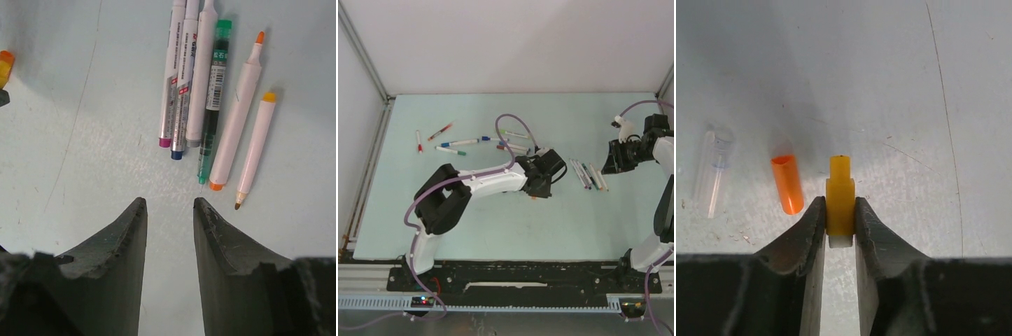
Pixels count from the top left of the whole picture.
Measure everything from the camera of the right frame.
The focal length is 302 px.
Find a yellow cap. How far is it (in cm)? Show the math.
Location: (840, 195)
Opposite edges: (840, 155), (840, 247)
Size in the image = 247 - 155 = 92 px
True size ~ 4.1 cm
Depth = focal length * true size / size in the image = 302 * 4.1 / 92 = 13.5 cm
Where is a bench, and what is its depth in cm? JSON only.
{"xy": [1001, 139], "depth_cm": 17.2}
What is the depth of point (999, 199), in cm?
18.9
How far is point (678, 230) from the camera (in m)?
0.167
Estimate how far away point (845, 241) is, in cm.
13.4
